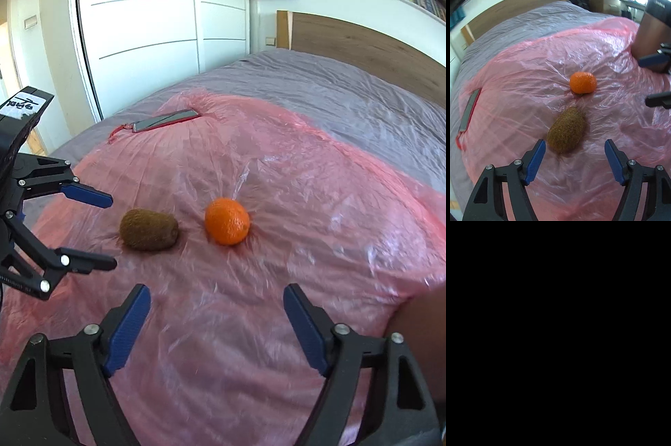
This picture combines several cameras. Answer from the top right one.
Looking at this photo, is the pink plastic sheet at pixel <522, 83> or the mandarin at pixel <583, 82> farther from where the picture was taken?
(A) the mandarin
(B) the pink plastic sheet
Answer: B
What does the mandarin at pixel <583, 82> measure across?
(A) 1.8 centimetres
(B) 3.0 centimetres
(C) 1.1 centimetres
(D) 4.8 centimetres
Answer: D
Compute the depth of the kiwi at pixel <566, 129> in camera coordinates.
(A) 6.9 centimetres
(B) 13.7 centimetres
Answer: B
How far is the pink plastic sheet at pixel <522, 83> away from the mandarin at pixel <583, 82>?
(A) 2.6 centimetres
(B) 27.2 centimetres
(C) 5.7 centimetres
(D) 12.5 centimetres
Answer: D
